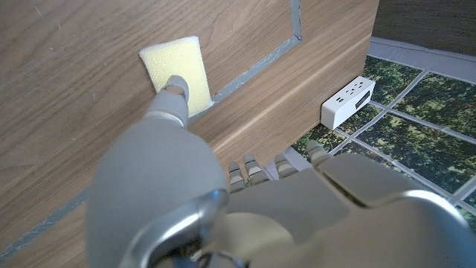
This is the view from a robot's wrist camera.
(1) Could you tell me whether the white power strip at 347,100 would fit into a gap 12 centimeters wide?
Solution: yes
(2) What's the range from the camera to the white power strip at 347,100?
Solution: 435 millimeters
